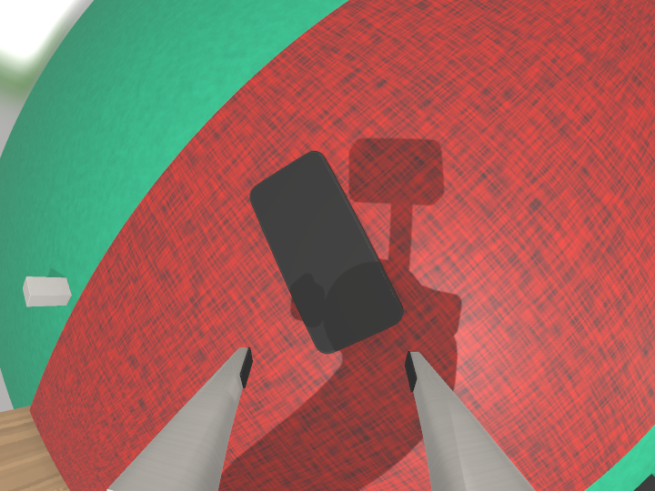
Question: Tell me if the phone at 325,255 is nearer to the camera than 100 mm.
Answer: No

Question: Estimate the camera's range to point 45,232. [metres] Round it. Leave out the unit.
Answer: 1.70

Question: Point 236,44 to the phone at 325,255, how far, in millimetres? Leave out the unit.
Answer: 1498

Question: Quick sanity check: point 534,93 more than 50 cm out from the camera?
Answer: No

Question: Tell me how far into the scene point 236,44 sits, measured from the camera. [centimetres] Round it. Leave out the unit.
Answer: 126

